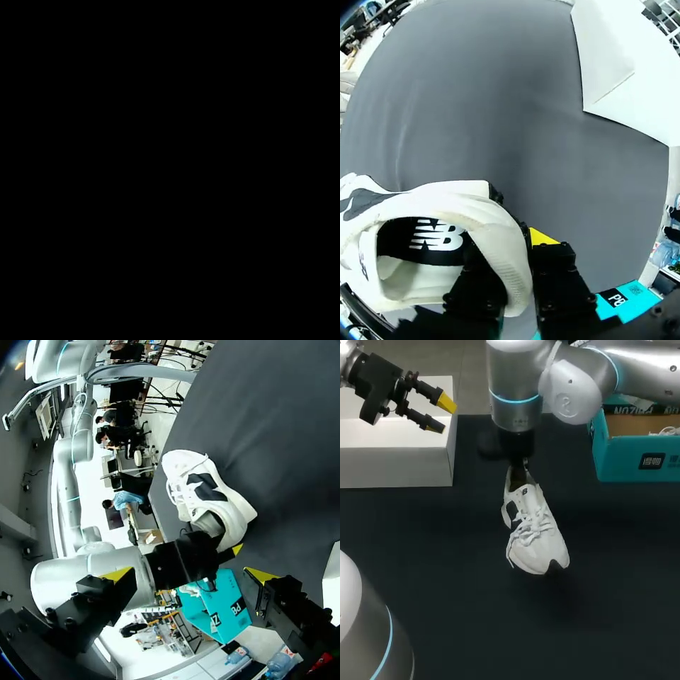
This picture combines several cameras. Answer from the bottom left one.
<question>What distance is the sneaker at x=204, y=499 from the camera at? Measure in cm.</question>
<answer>The depth of the sneaker at x=204, y=499 is 29.0 cm.</answer>
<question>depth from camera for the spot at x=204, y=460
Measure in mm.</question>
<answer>In camera coordinates, the spot at x=204, y=460 has a depth of 323 mm.</answer>
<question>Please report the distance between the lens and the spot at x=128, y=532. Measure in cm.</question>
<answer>Seen from the camera, the spot at x=128, y=532 lies at a depth of 314.0 cm.</answer>
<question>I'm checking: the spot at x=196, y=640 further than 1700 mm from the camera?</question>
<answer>yes</answer>
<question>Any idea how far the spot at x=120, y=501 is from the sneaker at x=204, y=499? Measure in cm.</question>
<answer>Going straight from the spot at x=120, y=501 to the sneaker at x=204, y=499 covers 243.9 cm.</answer>
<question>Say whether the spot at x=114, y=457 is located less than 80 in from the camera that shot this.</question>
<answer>no</answer>
